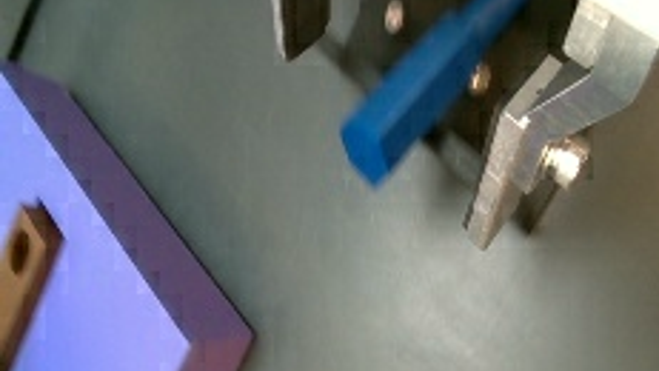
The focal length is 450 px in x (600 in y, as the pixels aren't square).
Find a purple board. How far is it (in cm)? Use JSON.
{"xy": [129, 352], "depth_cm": 22.1}
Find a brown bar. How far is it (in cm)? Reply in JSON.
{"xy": [35, 241], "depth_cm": 24.3}
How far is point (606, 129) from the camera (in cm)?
19.4
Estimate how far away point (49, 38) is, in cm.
36.1
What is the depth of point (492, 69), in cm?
20.9
